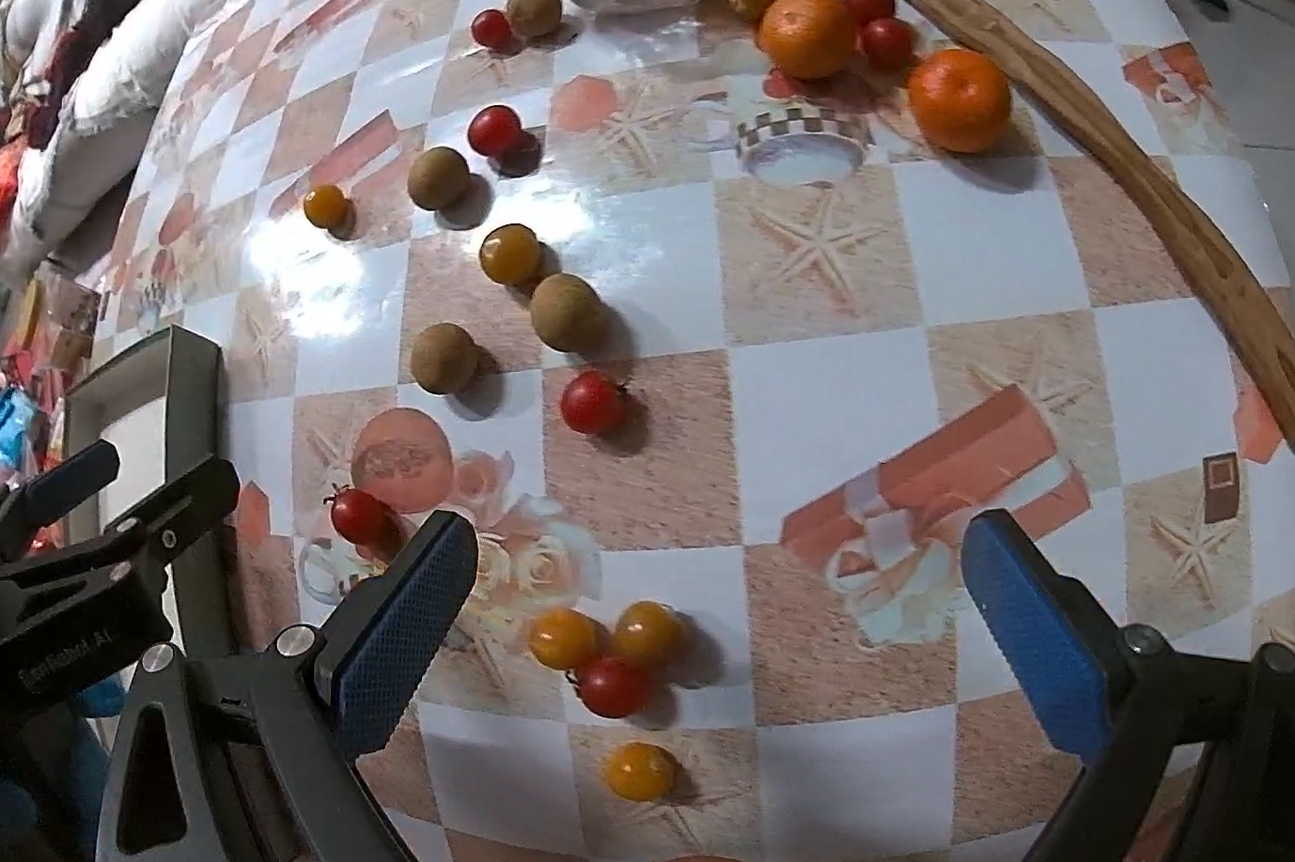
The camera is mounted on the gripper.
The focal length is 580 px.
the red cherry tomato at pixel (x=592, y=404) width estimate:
20 mm
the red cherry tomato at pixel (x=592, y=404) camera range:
176 mm
